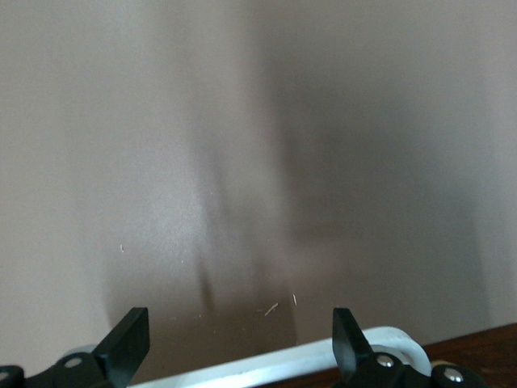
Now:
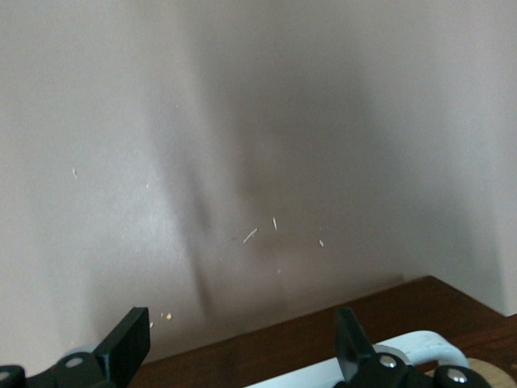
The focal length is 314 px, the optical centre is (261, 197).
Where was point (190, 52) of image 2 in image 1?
[225, 146]
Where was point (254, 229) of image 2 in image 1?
[276, 303]
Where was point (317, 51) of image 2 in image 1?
[340, 144]
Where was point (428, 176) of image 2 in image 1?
[446, 260]
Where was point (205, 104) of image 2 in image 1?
[236, 191]
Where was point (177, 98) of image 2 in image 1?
[211, 186]
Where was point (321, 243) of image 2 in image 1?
hidden
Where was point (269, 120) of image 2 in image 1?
[293, 205]
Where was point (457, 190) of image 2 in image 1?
[476, 274]
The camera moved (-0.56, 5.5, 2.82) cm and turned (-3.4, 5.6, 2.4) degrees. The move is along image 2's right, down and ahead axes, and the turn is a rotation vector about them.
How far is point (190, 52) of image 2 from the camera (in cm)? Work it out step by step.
In image 1: (225, 146)
Lens distortion: small
With the camera's turn undone = (225, 146) rotated by (3.4, -5.6, -2.4) degrees = (190, 128)
Disparity in y = 128 − 52 = 76 px
Pixels from centre = 128 − 197 = -69 px
Depth = (focal length × move down − pixels from centre × move ahead) / disparity = (314 × 5.5 − (-69) × 2.82) / 76 = (1727 − (-194.58)) / 76 = 1921.58 / 76 = 25.3 cm
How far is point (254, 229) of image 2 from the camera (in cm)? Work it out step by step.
In image 1: (276, 303)
Lens distortion: small
With the camera's turn undone = (276, 303) rotated by (3.4, -5.6, -2.4) degrees = (249, 283)
Disparity in y = 283 − 229 = 54 px
Pixels from centre = 283 − 197 = 86 px
Depth = (focal length × move down − pixels from centre × move ahead) / disparity = (314 × 5.5 − 86 × 2.82) / 54 = (1727 − 242.52) / 54 = 1484.48 / 54 = 27.5 cm
